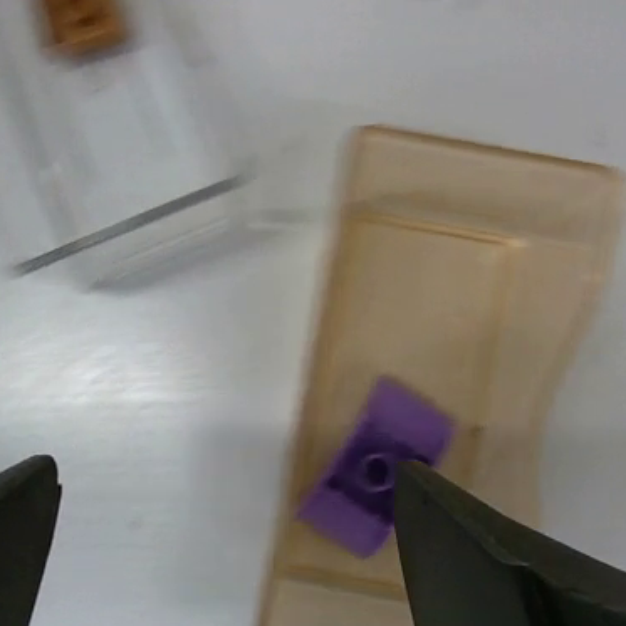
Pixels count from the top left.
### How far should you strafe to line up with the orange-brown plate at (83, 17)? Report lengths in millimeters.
Looks like 59 millimeters to the left.

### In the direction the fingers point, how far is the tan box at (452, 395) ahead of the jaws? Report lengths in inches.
It's 3.2 inches.

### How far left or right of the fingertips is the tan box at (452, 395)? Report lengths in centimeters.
Around 8.4 centimeters to the right.

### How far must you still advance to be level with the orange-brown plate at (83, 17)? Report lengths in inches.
Around 7.4 inches forward.

